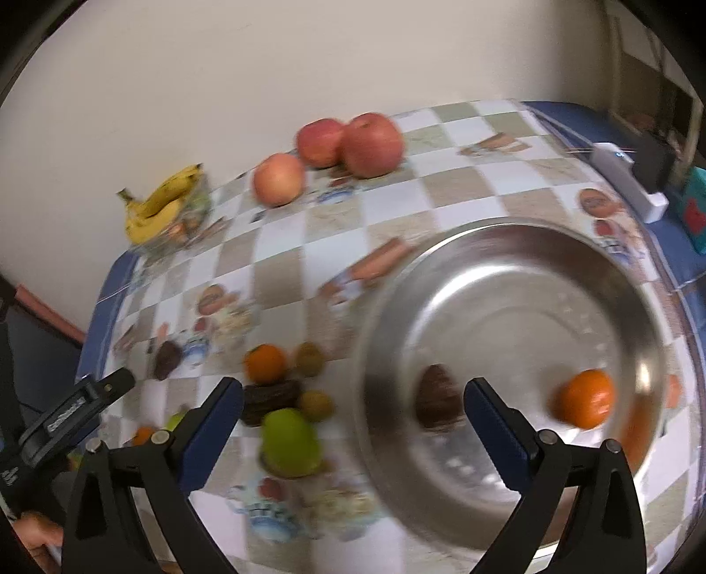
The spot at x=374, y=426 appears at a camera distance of 0.153m.
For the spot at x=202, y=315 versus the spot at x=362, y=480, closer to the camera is the spot at x=362, y=480.
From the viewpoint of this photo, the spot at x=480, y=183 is 0.230m away.
